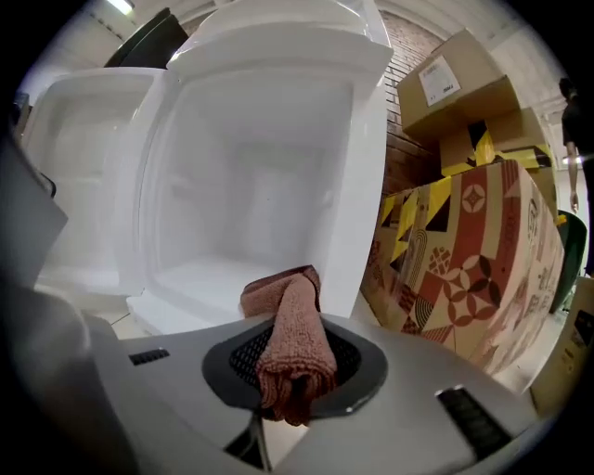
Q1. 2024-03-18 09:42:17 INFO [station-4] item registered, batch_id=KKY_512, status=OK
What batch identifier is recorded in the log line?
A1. KKY_512

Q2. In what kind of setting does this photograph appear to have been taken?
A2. An indoor storage or work area

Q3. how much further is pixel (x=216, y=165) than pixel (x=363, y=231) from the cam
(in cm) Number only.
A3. 11.9

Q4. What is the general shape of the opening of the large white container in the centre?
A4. Roughly rectangular, with rounded corners

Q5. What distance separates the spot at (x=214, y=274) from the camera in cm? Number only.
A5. 21.7

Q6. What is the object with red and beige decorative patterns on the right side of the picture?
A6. A patterned cardboard box

